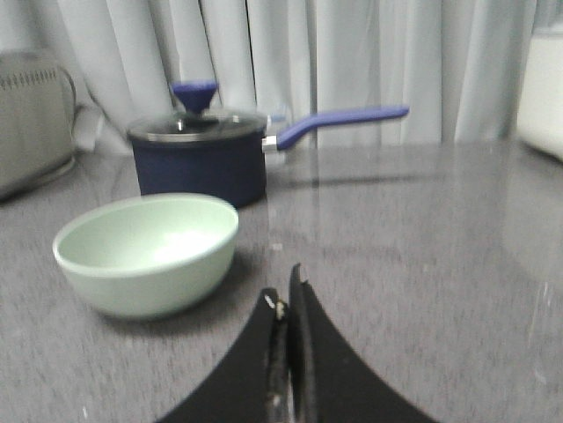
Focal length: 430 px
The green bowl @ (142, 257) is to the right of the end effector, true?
no
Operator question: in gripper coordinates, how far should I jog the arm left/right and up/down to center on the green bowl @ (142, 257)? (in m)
left: 0.125 m, down: 0.112 m
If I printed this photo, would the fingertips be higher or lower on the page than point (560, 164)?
lower
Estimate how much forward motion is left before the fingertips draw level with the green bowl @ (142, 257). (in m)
0.248 m
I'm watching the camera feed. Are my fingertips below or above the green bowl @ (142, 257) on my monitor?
below
